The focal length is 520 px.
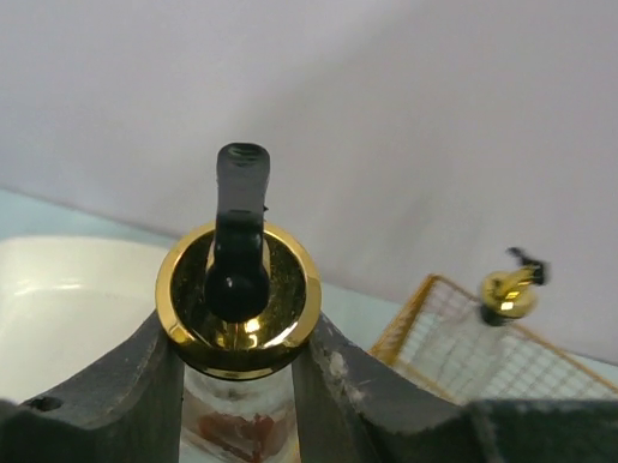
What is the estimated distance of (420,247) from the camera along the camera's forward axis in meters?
0.68

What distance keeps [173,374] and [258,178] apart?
4.6 cm

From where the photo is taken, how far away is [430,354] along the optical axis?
0.42 m

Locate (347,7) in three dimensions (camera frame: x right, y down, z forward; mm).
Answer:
(35, -214, 508)

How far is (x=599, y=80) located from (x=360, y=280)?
362 millimetres

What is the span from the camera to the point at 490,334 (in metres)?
0.38

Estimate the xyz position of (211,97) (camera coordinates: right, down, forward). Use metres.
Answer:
(-0.115, -0.156, 0.599)

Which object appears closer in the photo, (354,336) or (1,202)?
(354,336)

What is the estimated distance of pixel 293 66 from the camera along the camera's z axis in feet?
1.83

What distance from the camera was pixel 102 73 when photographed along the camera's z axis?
0.60m

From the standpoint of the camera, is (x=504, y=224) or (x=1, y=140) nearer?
(x=504, y=224)

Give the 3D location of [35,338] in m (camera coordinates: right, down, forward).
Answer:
(-0.339, 0.133, 0.598)

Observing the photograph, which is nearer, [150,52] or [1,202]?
[150,52]

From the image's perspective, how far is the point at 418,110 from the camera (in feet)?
1.84

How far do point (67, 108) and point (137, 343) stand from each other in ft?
2.12

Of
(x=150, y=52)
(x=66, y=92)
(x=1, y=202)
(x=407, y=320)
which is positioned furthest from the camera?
(x=1, y=202)

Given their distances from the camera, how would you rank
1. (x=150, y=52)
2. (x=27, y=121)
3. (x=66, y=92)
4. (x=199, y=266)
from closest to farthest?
(x=199, y=266), (x=150, y=52), (x=66, y=92), (x=27, y=121)

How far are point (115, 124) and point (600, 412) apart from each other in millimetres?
688

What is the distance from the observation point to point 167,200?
720 millimetres

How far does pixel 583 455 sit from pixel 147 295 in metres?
0.68

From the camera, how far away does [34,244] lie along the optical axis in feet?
2.03

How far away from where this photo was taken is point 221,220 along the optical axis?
0.09 m

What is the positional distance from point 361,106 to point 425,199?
141 mm
